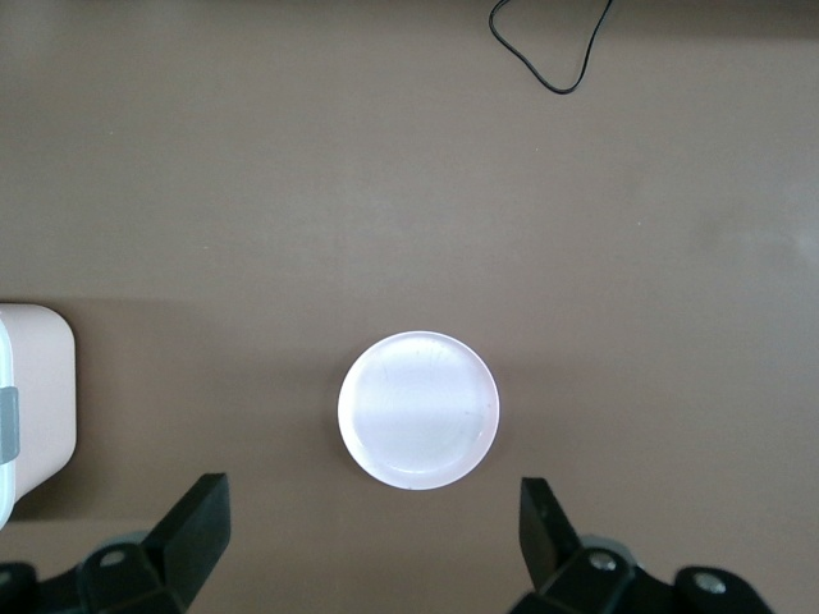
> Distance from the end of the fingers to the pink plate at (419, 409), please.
42.5 centimetres from the fingertips.
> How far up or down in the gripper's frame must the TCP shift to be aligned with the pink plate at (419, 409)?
Move the gripper 10.7 centimetres down.
